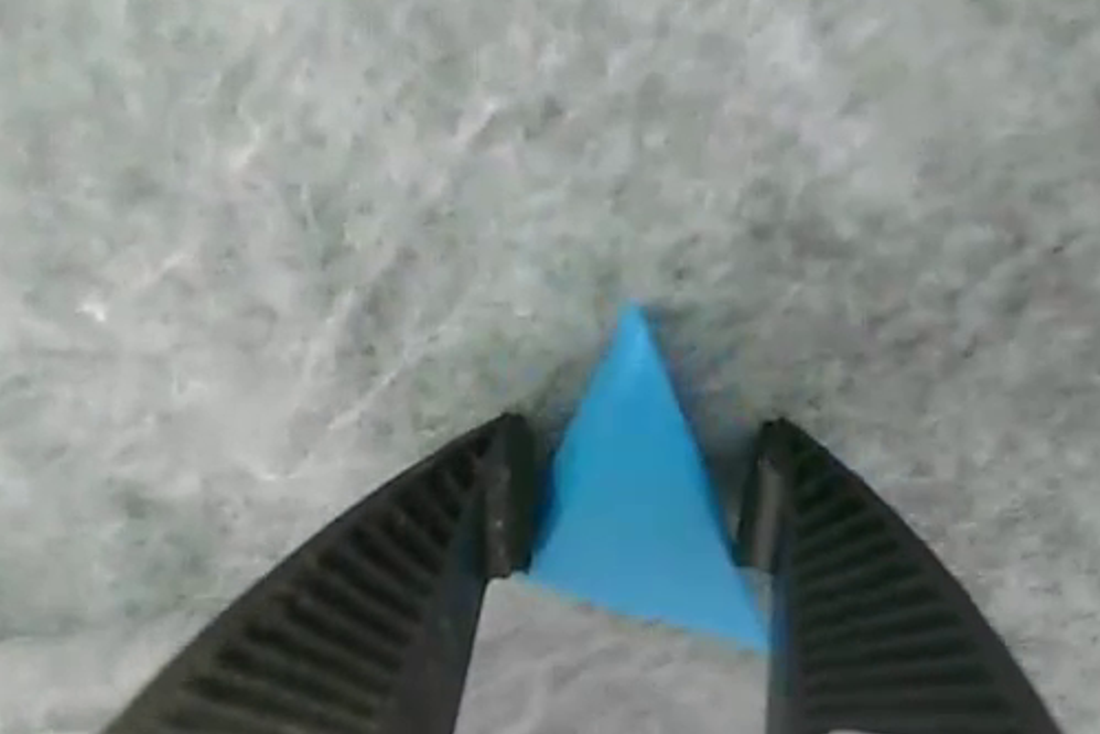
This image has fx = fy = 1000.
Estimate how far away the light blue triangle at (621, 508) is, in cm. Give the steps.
Actual span ~ 2.2 cm
Edge pixels: (536, 542), (708, 475)
Apparent span = sqrt((708 - 536)**2 + (542 - 475)**2) = 185 px
Distance = focal length * actual span / apparent span = 1000 * 2.2 / 185 = 11.9 cm
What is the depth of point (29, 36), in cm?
10.3
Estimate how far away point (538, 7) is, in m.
0.105
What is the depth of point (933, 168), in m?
0.114
